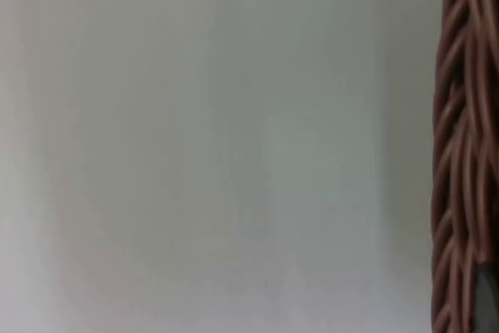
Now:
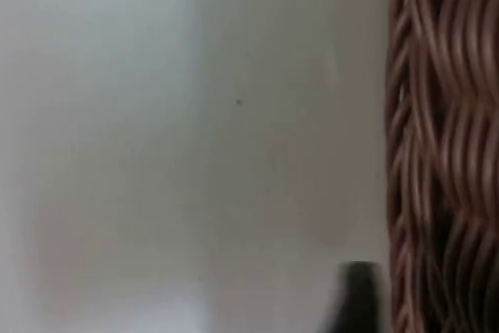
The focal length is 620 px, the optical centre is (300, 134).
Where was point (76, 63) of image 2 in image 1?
[318, 40]
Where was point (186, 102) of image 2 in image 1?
[359, 60]
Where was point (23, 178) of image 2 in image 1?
[296, 86]
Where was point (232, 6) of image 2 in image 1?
[381, 19]
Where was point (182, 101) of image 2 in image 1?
[357, 60]
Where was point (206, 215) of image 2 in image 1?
[365, 113]
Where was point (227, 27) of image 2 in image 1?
[378, 28]
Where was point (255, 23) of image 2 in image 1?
[390, 27]
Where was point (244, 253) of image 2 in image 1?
[381, 134]
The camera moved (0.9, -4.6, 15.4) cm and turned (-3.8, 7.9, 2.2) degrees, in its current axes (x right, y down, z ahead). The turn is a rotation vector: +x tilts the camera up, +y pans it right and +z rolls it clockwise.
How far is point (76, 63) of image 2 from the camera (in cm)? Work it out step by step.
Same point in image 1: (318, 40)
Lens distortion: small
Corrected for the turn = (318, 40) rotated by (3.8, -7.9, -2.2) degrees = (227, -2)
Disparity in x = 227 − 76 = 151 px
Pixels from centre = 227 − 300 = -73 px
Depth = (focal length × move right − pixels from centre × move ahead) ÷ disparity = (620 × 0.9 − (-73) × 15.4) ÷ 151 = (558 − (-1124.2)) ÷ 151 = 1682.2 ÷ 151 = 11.1 cm
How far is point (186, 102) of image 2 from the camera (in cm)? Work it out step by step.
Same point in image 1: (359, 60)
Lens distortion: small
Corrected for the turn = (359, 60) rotated by (3.8, -7.9, -2.2) degrees = (270, 18)
Disparity in x = 270 − 186 = 84 px
Pixels from centre = 270 − 300 = -30 px
Depth = (focal length × move right − pixels from centre × move ahead) ÷ disparity = (620 × 0.9 − (-30) × 15.4) ÷ 84 = (558 − (-462)) ÷ 84 = 1020 ÷ 84 = 12.1 cm
